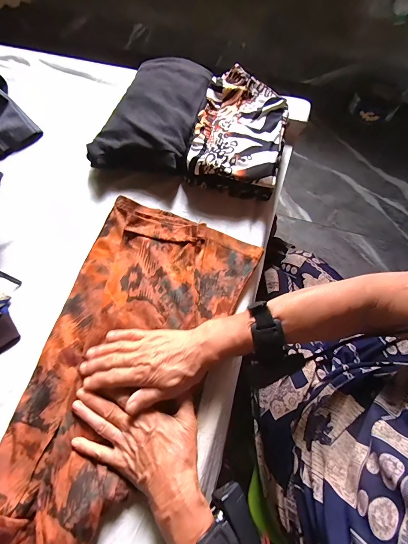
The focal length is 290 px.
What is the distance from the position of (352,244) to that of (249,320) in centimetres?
91.8

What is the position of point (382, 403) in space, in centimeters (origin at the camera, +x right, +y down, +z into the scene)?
(20.1, 14.8, 33.0)

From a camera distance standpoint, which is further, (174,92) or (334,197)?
(334,197)

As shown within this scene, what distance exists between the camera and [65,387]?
0.37 meters

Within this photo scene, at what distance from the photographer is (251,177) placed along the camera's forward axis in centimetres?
46.8

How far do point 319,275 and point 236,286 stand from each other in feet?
0.87

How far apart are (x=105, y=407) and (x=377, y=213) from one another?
128.5cm

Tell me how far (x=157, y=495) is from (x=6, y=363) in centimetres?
26.1

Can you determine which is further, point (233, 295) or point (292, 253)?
point (292, 253)

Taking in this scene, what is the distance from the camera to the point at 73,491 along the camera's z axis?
0.32 meters

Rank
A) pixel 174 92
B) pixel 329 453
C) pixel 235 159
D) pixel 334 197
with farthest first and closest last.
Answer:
pixel 334 197
pixel 174 92
pixel 235 159
pixel 329 453

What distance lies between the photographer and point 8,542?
29.7cm

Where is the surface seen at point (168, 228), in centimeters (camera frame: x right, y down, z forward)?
(-5.7, -6.9, 46.6)

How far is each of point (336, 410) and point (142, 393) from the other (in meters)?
0.24

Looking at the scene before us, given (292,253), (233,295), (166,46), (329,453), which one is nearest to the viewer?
(329,453)

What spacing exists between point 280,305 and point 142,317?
189 mm

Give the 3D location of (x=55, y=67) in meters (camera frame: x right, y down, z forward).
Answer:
(-0.340, -0.468, 0.673)

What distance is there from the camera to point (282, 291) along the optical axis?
1.821ft

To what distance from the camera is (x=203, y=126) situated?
19.66 inches

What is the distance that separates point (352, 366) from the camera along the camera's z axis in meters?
0.46

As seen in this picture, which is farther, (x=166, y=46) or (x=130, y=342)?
(x=166, y=46)

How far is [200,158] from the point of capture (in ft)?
1.53

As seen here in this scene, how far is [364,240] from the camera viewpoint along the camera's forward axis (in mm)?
1120
